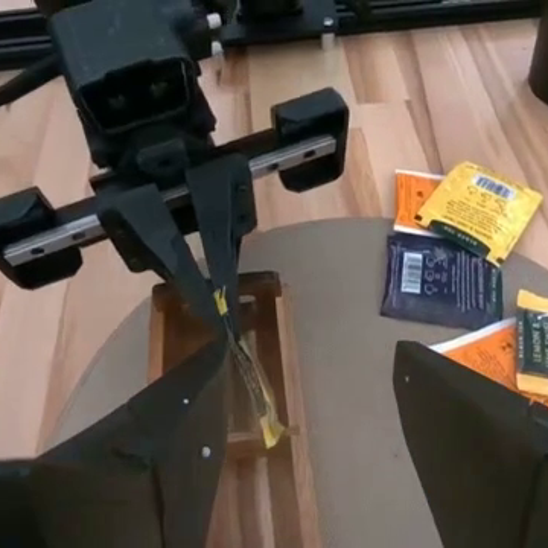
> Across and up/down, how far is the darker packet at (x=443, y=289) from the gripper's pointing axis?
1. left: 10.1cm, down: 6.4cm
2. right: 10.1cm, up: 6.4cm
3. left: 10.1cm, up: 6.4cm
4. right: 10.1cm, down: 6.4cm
4
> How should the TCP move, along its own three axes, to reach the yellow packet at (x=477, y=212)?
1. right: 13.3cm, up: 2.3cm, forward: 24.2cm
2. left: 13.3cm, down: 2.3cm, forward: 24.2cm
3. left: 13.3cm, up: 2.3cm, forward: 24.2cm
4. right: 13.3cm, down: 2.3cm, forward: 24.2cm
4
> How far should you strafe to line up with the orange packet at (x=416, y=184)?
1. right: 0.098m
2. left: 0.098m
1
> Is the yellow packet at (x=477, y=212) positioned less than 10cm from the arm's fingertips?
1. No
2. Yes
1
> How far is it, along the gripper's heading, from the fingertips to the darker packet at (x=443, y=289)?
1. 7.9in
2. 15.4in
1
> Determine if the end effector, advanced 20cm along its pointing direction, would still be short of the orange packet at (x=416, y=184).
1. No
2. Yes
2
